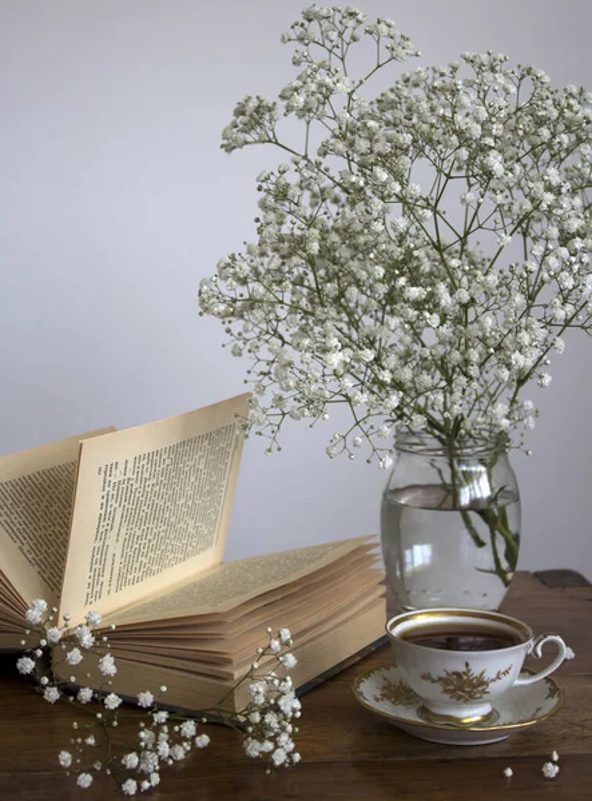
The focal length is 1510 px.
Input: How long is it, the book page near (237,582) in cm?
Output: 18.5 cm.
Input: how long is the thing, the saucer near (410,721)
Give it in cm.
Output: 12.5 cm.
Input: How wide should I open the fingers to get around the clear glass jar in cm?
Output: 9.6 cm.
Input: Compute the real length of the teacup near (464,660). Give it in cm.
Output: 10.1 cm.
